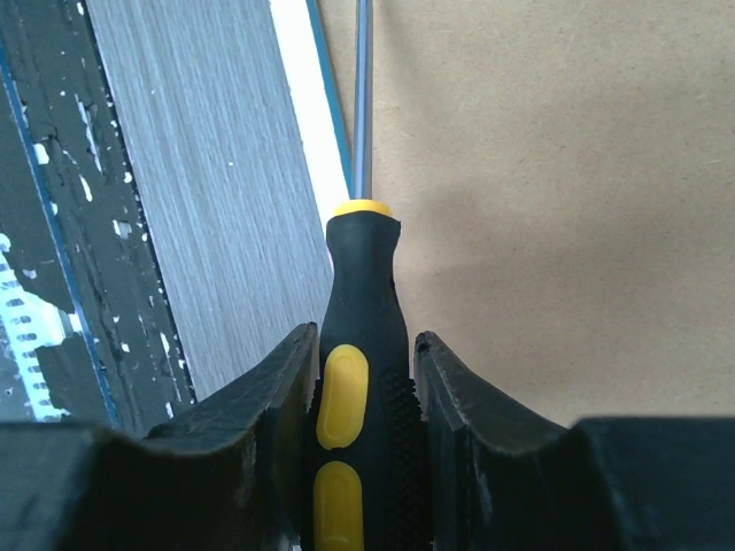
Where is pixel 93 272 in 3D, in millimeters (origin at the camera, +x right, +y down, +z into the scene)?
(-152, -2, 277)

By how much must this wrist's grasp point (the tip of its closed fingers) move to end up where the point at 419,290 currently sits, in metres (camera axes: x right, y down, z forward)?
(0.022, -0.013, 0.057)

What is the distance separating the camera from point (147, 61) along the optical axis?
0.776 feet

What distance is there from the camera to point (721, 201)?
164mm

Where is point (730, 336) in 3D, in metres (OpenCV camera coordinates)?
(0.130, 0.022, 0.172)

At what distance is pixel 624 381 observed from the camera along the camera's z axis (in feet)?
0.615

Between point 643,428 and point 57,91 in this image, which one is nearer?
point 643,428

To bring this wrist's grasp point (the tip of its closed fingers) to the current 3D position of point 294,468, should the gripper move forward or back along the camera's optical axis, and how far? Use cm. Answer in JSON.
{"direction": "back", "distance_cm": 4.4}

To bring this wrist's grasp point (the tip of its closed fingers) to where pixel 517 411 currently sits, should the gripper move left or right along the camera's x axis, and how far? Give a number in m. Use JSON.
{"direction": "right", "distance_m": 0.026}

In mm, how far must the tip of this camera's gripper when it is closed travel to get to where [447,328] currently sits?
66

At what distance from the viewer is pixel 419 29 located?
0.185 m

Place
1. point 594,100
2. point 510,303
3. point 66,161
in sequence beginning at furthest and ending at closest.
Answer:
point 66,161
point 510,303
point 594,100

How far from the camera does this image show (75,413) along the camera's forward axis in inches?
11.91

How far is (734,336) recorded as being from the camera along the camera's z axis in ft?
0.565

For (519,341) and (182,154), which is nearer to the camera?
(519,341)

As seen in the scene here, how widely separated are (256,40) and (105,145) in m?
0.101

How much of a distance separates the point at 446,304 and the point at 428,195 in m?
0.045

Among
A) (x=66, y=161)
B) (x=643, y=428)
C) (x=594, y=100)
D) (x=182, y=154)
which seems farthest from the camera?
(x=66, y=161)

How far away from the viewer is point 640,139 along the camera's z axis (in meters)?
0.168

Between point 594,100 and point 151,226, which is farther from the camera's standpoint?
point 151,226

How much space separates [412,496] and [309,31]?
0.557 feet

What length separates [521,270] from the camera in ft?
0.626

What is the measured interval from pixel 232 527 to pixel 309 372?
6.2 cm

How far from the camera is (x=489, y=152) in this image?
0.185 m

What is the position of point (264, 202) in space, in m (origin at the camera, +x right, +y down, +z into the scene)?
(-0.047, -0.034, 0.232)

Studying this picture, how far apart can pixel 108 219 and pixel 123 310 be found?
0.050 metres

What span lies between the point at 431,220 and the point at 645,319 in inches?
3.46
